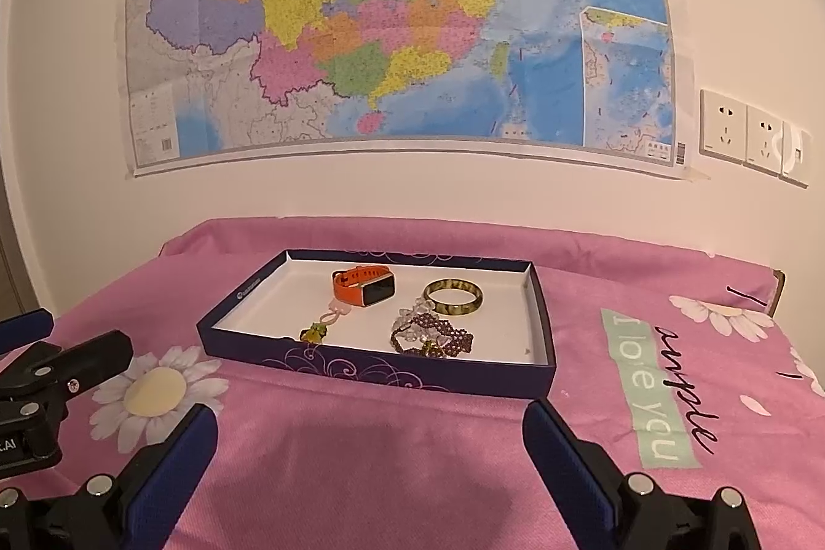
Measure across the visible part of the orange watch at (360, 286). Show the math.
Physical span ~ 6.4 cm
Edges: (333, 287), (394, 285)
Apparent span = sqrt((394 - 333)**2 + (287 - 285)**2) = 61 px
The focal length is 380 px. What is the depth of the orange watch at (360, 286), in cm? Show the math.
Depth = focal length * physical span / apparent span = 380 * 6.4 / 61 = 39.9 cm
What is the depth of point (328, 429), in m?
0.246
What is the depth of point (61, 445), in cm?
21.5
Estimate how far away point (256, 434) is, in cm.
24.2
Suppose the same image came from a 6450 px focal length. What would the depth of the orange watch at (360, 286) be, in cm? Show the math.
Depth = focal length * physical span / apparent span = 6450 * 6.4 / 61 = 676.7 cm
